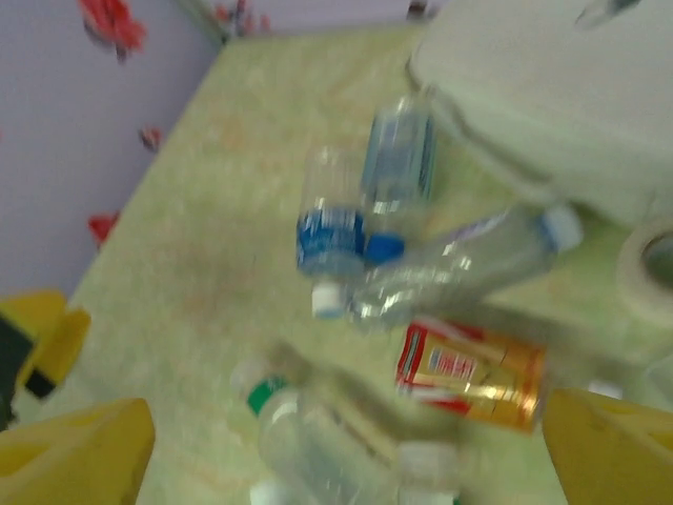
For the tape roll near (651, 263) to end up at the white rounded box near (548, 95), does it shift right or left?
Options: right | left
left

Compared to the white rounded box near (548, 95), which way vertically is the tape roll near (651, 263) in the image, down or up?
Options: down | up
down

